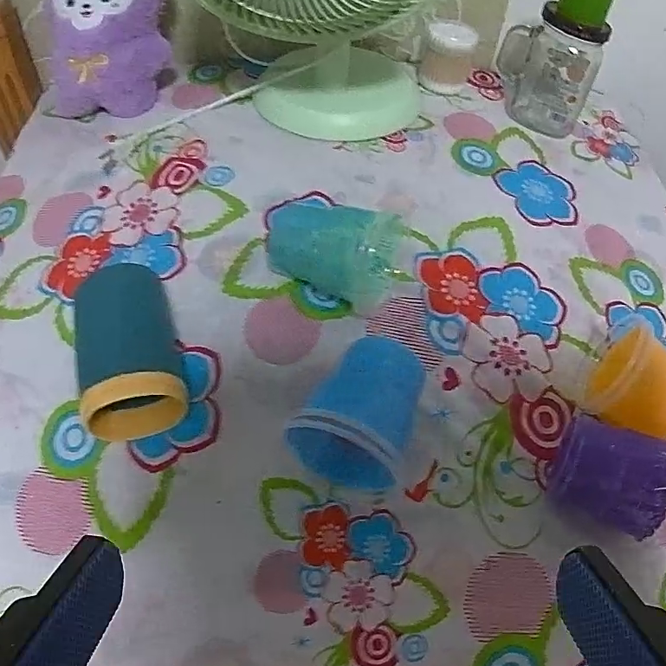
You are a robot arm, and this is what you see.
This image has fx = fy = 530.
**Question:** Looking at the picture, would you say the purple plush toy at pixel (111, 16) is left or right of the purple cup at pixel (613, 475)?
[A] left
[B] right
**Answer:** [A] left

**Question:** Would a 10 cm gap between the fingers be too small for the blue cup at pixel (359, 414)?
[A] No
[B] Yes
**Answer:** [A] No

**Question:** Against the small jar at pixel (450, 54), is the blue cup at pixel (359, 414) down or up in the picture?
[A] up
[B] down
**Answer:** [B] down

